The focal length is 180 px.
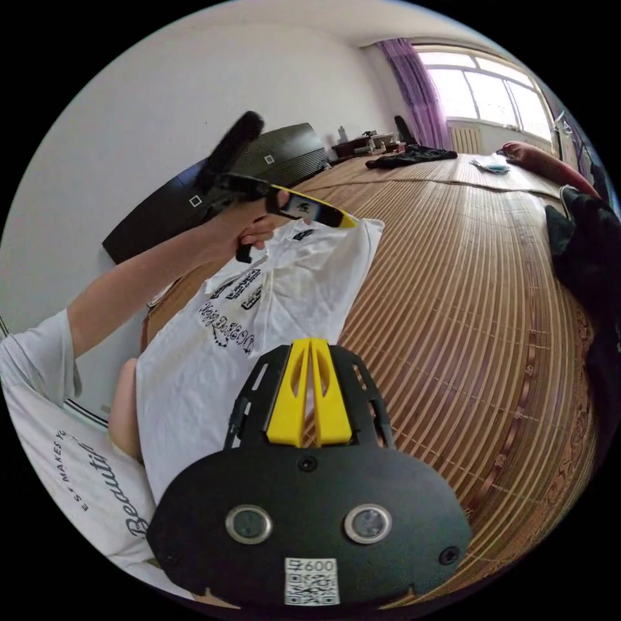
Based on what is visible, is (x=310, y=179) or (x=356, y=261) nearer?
(x=356, y=261)

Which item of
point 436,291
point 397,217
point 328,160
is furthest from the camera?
point 328,160

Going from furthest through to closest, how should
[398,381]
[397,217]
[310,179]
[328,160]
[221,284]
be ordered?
[328,160] → [310,179] → [221,284] → [397,217] → [398,381]

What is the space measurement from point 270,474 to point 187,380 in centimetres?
40.3

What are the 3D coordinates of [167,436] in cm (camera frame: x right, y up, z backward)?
(-29.3, -24.5, -26.7)

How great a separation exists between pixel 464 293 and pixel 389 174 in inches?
32.14

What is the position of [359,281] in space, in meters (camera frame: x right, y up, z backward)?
(0.087, 0.065, -0.298)

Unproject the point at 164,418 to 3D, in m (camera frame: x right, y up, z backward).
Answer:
(-0.322, -0.223, -0.298)

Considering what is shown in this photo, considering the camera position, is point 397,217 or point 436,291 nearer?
point 436,291

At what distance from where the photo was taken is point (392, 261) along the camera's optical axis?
299 mm

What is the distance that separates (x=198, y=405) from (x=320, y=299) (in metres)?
0.30

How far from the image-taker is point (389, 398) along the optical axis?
0.17 m

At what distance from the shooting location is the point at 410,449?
0.439ft

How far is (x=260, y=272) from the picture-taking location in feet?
1.57

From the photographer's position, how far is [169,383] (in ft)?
1.18

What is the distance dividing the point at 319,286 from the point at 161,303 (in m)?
0.96

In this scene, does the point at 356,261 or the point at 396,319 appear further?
the point at 356,261

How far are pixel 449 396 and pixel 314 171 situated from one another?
2315 millimetres

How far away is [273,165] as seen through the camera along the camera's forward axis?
141.6cm

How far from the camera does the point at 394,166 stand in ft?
2.43

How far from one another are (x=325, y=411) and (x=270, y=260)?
1.609ft

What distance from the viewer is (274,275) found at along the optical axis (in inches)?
16.90

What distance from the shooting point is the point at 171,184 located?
987 millimetres
